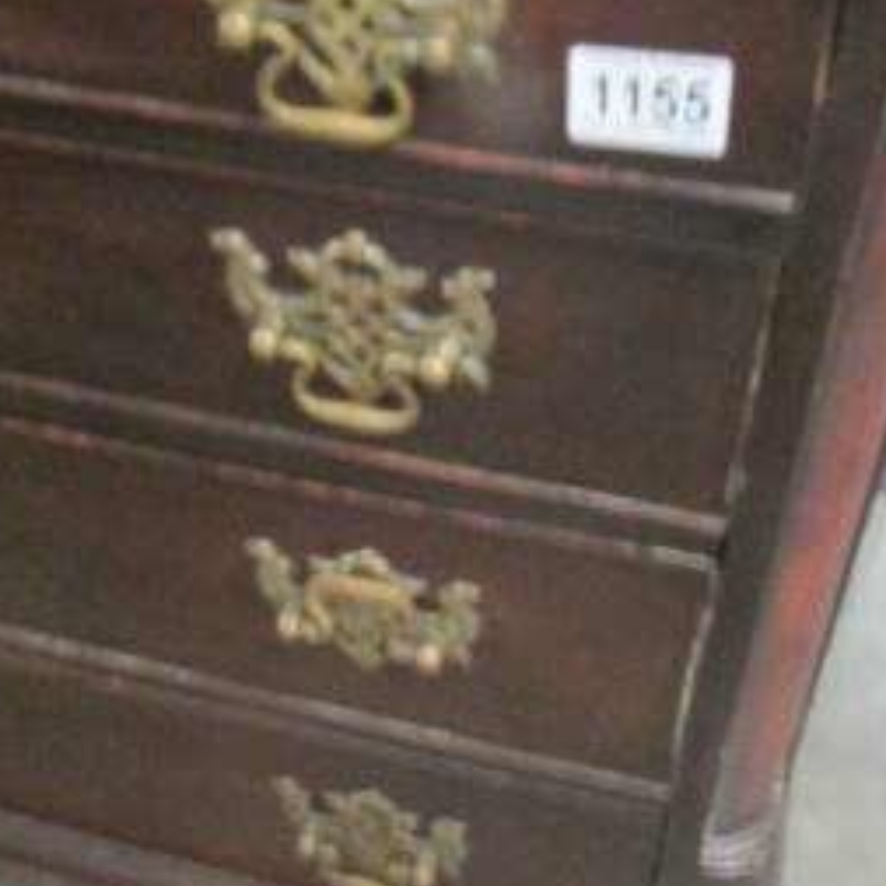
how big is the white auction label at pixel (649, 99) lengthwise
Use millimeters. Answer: 40mm
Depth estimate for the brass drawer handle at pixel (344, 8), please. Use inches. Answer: 22.8in
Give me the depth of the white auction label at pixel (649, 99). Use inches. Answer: 22.8in
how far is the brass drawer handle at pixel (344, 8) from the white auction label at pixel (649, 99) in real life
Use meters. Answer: 0.079m
